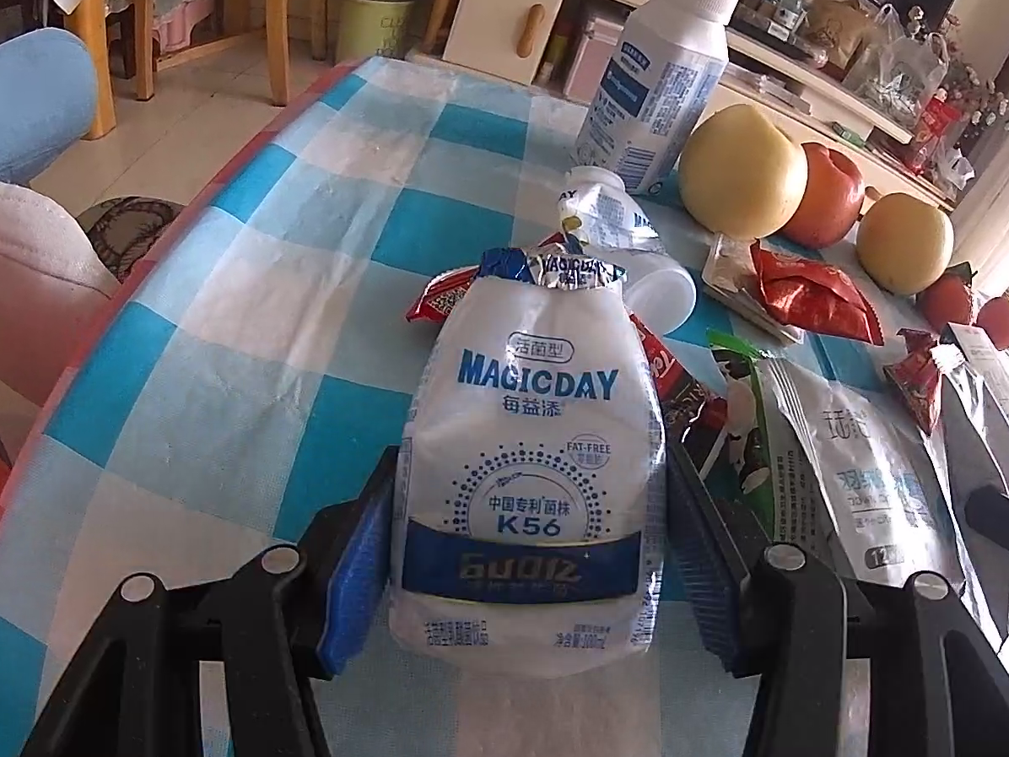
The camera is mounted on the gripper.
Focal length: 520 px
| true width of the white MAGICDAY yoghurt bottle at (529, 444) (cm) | 5 |
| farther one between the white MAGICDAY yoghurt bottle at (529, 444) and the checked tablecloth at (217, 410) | checked tablecloth |
